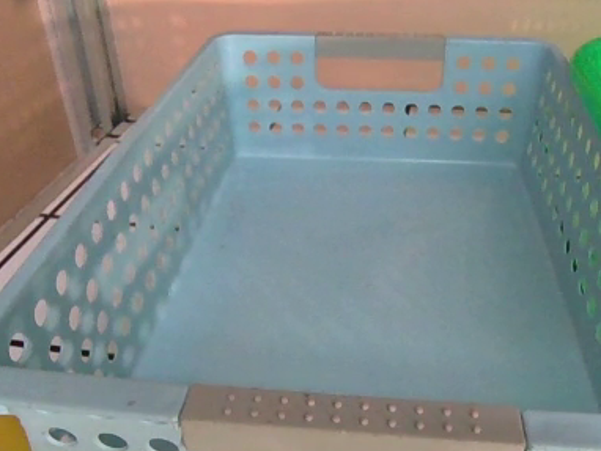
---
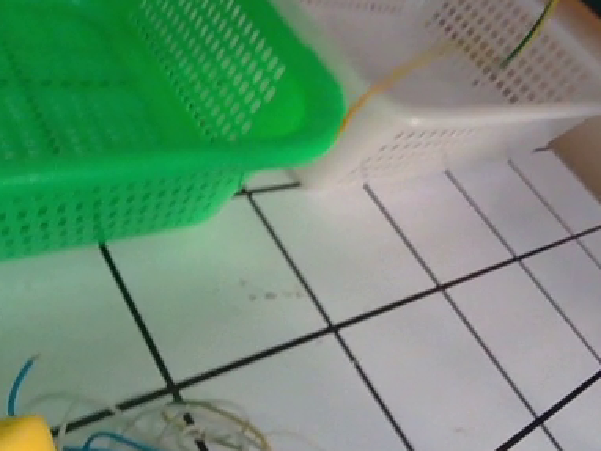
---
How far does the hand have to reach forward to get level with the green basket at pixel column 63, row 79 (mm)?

289 mm.

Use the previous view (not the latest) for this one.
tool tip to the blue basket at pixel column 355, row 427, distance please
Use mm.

50 mm.

